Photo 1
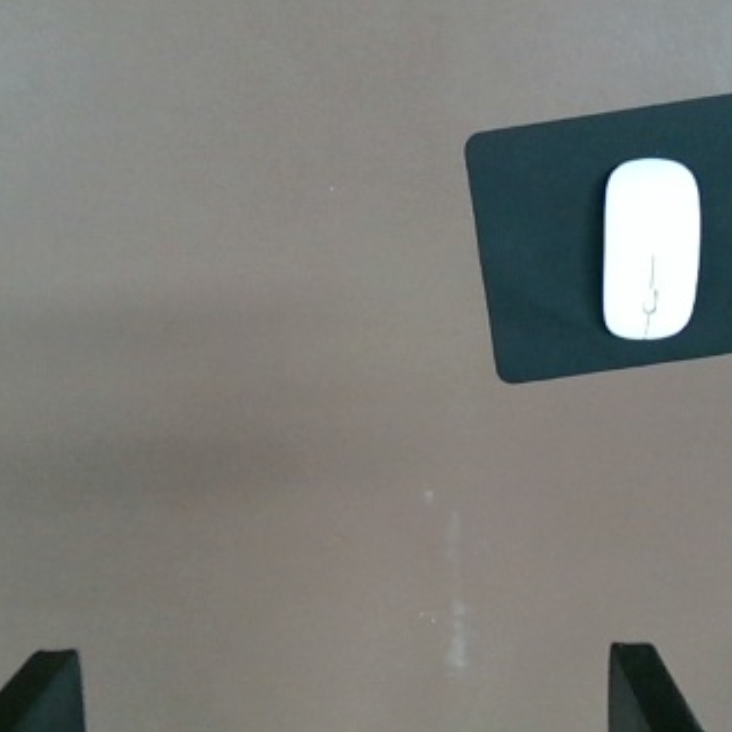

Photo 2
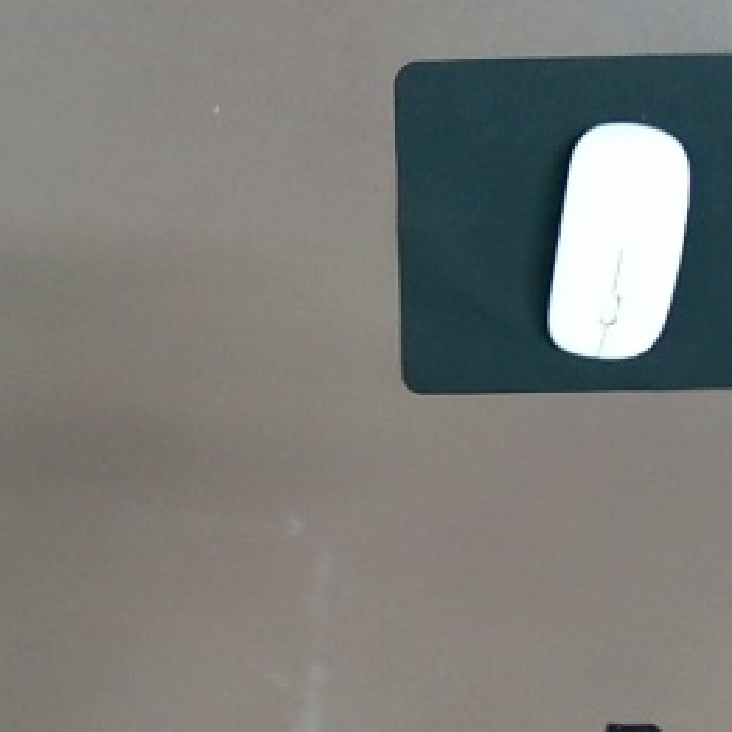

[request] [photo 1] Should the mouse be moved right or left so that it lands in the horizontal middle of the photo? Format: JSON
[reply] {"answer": "left"}
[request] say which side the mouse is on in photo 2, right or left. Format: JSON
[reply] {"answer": "right"}
